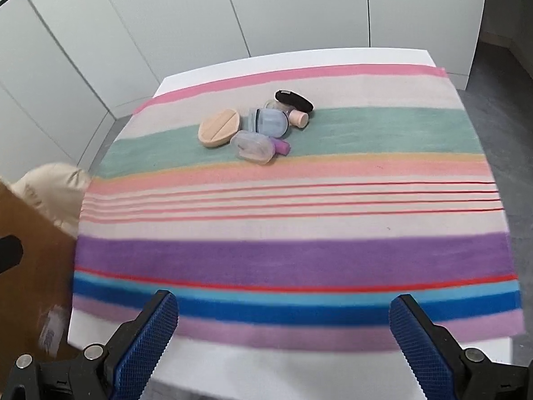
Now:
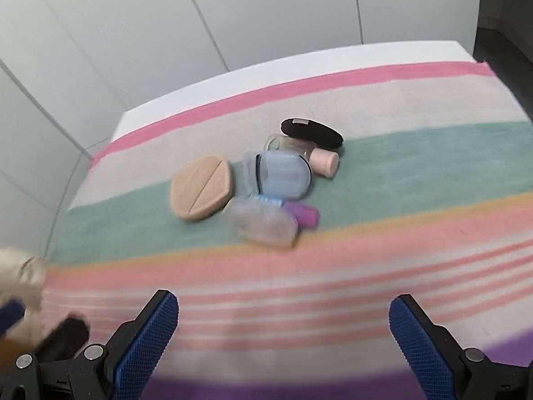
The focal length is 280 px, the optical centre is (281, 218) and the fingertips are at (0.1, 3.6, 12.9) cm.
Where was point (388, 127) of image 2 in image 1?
[347, 103]
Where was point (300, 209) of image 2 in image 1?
[278, 142]
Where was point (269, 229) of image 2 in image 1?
[257, 149]
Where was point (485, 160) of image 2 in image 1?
[411, 129]
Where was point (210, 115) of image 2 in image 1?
[232, 85]
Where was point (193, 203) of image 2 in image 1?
[214, 135]
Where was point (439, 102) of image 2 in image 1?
[390, 91]
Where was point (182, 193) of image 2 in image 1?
[207, 129]
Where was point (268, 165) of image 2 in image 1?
[263, 115]
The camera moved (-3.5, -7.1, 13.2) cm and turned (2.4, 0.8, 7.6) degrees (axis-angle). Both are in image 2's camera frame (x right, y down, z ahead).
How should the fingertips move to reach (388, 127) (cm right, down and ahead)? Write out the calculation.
Match in image 1: (347, 103)
Lens distortion: too large to triangulate
Depth by eye ~ 24.1 cm
Right of the camera ~ 10.1 cm
Down from the camera ~ -8.6 cm
Offset = (right, down, depth) - fingertips = (10.1, -8.6, 24.1) - (0.1, 3.6, 12.9) = (10.0, -12.2, 11.2) cm
Between the fingers? no
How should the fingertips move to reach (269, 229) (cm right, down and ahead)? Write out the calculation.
Match in image 1: (257, 149)
Lens distortion: small
With the camera's turn undone = (257, 149) rotated by (-2.4, -0.8, -7.6) degrees = (245, 165)
Parallax in y = 165 - 229 = -64 px
Pixels from centre = 165 - 218 = -53 px
Depth = (focal length * move down - pixels from centre * move ahead) / parallax = (280 * (-7.1) - (-53) * 13.2) / (-64) = (-1988 - (-699.6)) / (-64) = -1288.4 / (-64) = 20.1 cm
Right of the camera = (x - centre x) * depth / focal length = (269 - 281) * 20.1 / 280 = -0.9 cm
Down from the camera = (y - centre y) * depth / focal length = (229 - 218) * 20.1 / 280 = 0.8 cm
Offset = (right, down, depth) - fingertips = (-0.9, 0.8, 20.1) - (0.1, 3.6, 12.9) = (-1.0, -2.8, 7.2) cm
Between the fingers? no
